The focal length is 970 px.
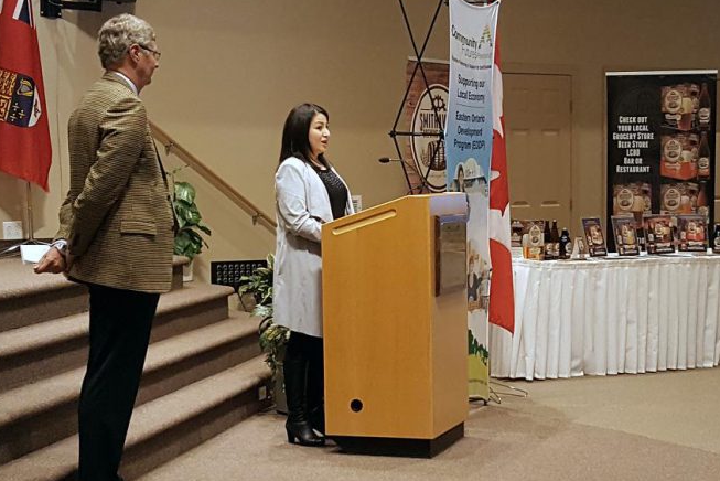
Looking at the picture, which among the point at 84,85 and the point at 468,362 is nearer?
the point at 468,362

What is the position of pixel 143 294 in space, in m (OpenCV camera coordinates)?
(-0.66, 0.16, 2.94)

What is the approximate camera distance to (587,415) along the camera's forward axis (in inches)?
185

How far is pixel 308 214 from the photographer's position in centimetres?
405

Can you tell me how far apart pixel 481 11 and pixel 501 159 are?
78 centimetres

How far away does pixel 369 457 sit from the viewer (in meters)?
3.95

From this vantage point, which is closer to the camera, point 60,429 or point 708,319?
point 60,429

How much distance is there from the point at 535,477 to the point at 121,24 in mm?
2214

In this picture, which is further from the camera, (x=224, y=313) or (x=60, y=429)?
(x=224, y=313)

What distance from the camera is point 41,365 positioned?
3.80 metres

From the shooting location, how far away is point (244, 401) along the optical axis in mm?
4635

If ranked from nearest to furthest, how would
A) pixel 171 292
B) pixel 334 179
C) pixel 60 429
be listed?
pixel 60 429, pixel 334 179, pixel 171 292

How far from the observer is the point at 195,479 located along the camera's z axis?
144 inches

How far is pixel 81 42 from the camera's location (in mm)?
5952

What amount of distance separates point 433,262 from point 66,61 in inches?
125

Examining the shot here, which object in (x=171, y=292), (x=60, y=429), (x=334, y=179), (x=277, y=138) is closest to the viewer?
(x=60, y=429)

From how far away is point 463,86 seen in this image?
466cm

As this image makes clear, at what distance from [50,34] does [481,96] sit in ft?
9.00

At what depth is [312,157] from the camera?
418 cm

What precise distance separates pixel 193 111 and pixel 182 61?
1.07 ft

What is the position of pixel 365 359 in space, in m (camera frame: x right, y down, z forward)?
(0.02, 0.48, 3.94)

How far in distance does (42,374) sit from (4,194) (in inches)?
89.9

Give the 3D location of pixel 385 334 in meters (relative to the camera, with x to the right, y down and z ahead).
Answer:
(0.10, 0.38, 3.89)
